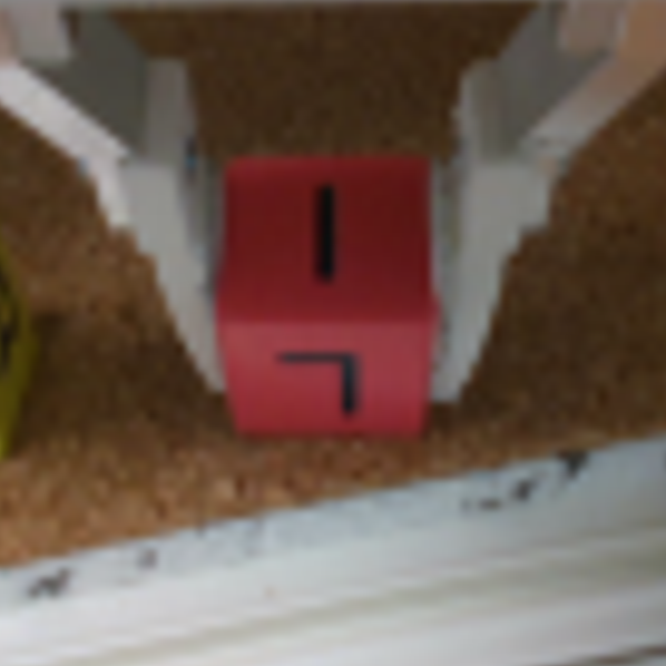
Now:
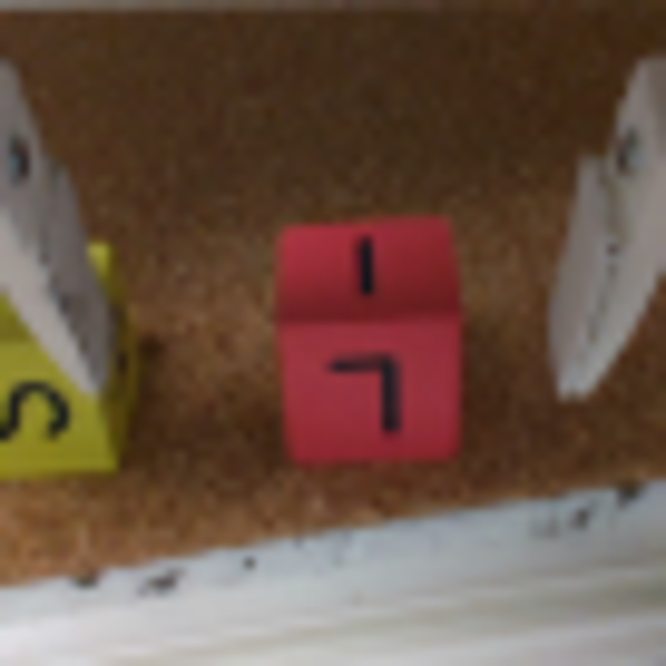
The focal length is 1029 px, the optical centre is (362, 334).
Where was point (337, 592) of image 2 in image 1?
[249, 585]
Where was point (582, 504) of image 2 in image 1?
[524, 475]
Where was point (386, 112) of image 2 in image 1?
[320, 63]
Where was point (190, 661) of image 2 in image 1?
out of view
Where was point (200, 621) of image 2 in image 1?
[92, 625]
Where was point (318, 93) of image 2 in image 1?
[248, 45]
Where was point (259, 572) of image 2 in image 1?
[160, 568]
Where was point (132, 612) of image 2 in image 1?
[15, 617]
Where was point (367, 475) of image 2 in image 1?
[280, 453]
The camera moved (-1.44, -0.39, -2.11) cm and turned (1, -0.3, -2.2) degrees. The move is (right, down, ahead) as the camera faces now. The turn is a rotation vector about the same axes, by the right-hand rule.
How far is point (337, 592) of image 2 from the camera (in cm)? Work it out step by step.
Same point in image 1: (249, 585)
Lens distortion: small
With the camera's turn undone = (249, 585) rotated by (-1, 0.3, 2.2) degrees = (244, 600)
Parallax in x = 244 - 337 = -93 px
Pixels from centre = 244 - 362 = -118 px
Depth = (focal length * move right - pixels from centre * move ahead) / parallax = (1029 * (-1.44) - (-118) * (-2.11)) / (-93) = (-1481.76 - 248.98) / (-93) = -1730.74 / (-93) = 18.6 cm
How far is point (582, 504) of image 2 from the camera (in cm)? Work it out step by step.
Same point in image 1: (524, 475)
Lens distortion: small
With the camera's turn undone = (524, 475) rotated by (-1, 0.3, 2.2) degrees = (524, 500)
Parallax in x = 524 - 582 = -58 px
Pixels from centre = 524 - 362 = 162 px
Depth = (focal length * move right - pixels from centre * move ahead) / parallax = (1029 * (-1.44) - 162 * (-2.11)) / (-58) = (-1481.76 - (-341.82)) / (-58) = -1139.94 / (-58) = 19.7 cm
